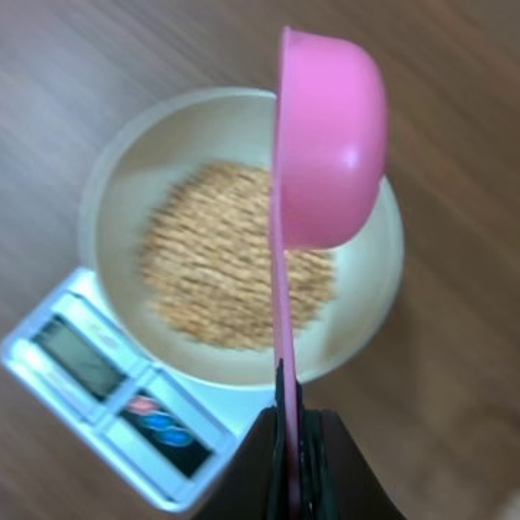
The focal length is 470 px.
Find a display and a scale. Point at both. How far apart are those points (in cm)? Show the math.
Display: pixel (84, 363), depth ≈ 29.9 cm
Scale: pixel (165, 423), depth ≈ 29.7 cm
Gap across the image ≈ 6.5 cm
Depth gap = 29.9 − 29.7 = 0.2 cm
Straight-line distance = √(gap across the image² + depth gap²) = √(6.5² + 0.2²) = 6.5 cm
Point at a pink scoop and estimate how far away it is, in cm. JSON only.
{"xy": [331, 113], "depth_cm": 12.4}
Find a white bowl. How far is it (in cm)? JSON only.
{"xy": [210, 124], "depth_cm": 28.3}
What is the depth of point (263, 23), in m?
0.409
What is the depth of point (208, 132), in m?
0.287
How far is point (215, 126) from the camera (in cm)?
28.6
